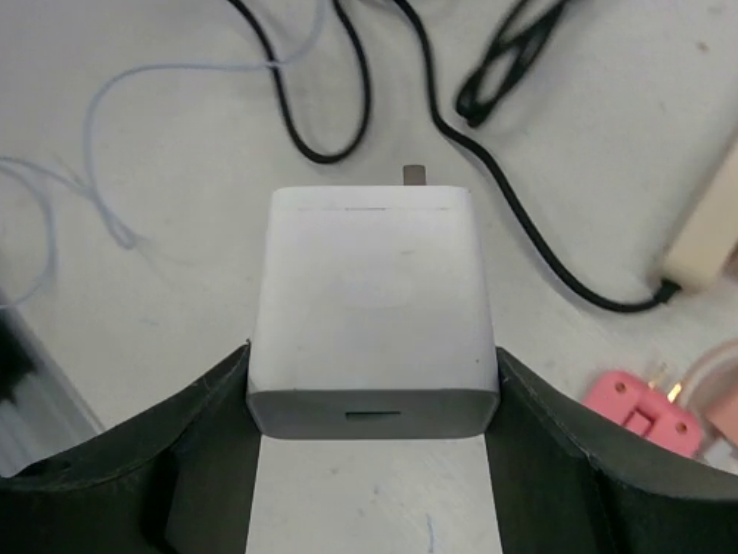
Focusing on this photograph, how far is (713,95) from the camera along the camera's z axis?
0.372 meters

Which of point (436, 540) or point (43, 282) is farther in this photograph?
point (43, 282)

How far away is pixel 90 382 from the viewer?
453 millimetres

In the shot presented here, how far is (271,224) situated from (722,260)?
0.278 metres

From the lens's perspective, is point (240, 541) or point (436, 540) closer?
point (240, 541)

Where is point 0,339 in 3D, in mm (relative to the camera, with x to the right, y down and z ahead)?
(-298, 51, 468)

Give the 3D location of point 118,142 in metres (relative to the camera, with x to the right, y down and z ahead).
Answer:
(-0.207, -0.111, 0.483)

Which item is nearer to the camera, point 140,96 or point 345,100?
point 345,100

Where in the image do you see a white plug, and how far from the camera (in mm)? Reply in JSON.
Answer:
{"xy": [371, 296], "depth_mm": 127}

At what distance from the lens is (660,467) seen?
0.070m

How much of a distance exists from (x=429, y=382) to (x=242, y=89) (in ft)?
1.313

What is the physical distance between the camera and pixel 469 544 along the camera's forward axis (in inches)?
14.34

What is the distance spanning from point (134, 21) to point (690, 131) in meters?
0.445

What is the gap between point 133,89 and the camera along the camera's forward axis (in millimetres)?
488

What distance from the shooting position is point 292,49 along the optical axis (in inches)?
17.96

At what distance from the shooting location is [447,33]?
42.6 cm

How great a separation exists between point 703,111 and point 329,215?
0.338 m

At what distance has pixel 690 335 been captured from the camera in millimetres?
352
